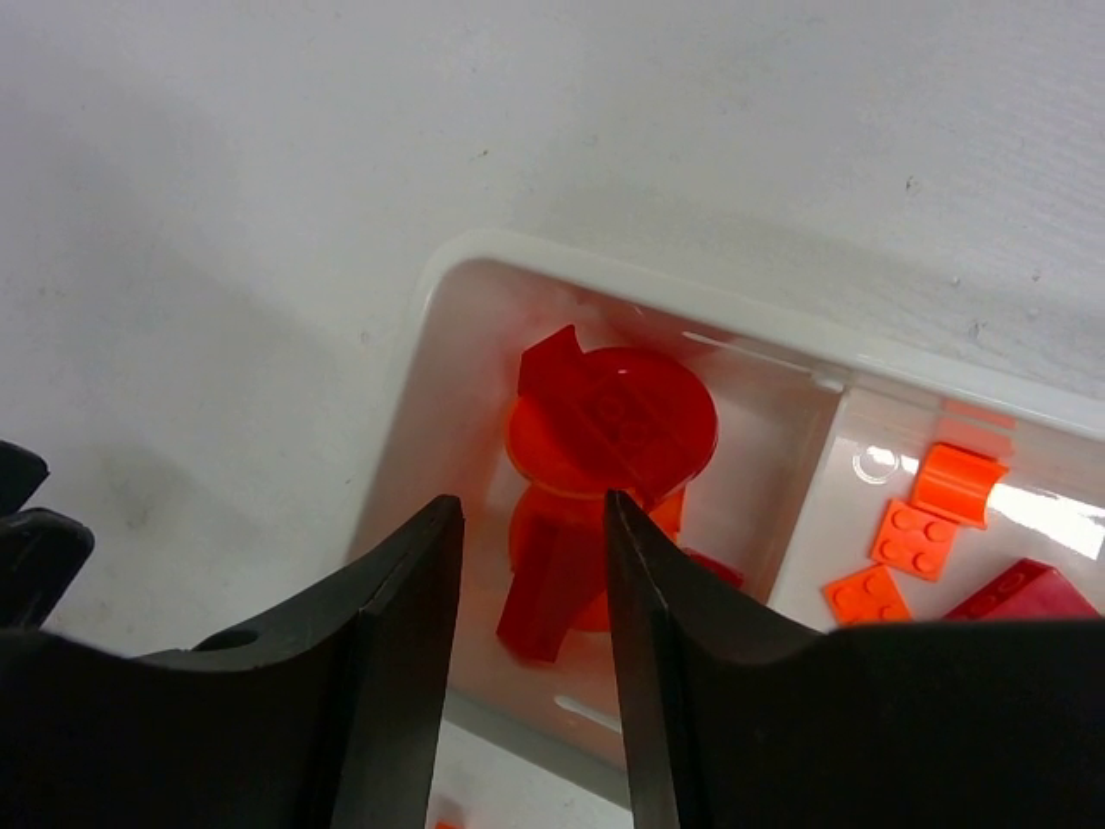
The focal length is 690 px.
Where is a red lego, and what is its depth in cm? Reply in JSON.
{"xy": [1029, 591], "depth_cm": 14.9}
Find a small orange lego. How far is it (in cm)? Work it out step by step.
Location: (860, 596)
Endpoints: (834, 615), (896, 590)
Apparent size = √((896 − 834)² + (615 − 590)²) = 67 px
Actual size ≈ 1.6 cm
Depth = focal length × actual size / apparent size = 690 × 1.6 / 67 = 16.5 cm
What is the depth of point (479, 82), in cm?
21.2
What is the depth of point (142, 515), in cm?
23.5
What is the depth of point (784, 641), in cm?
7.0
